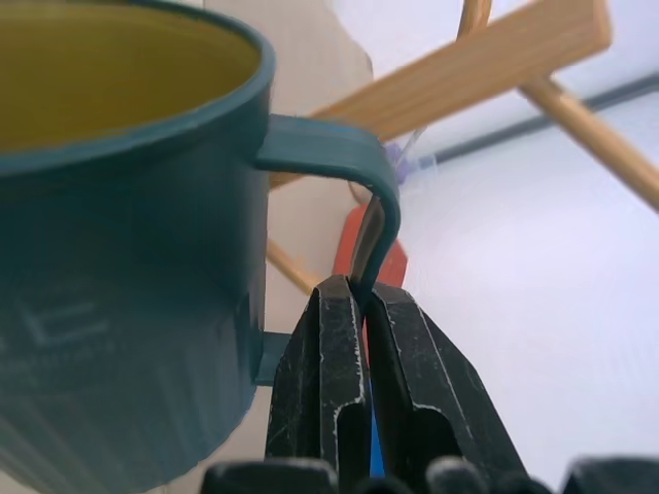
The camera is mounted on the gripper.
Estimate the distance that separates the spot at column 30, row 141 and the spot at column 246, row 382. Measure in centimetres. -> roughly 8.6cm
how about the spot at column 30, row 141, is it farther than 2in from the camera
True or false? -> true
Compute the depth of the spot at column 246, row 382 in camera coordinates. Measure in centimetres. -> Somewhere near 11.2cm.
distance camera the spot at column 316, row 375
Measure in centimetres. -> It's roughly 6.3cm from the lens.
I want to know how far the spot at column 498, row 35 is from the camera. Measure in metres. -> Close to 0.114m.
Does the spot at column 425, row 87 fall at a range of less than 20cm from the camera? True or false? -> true
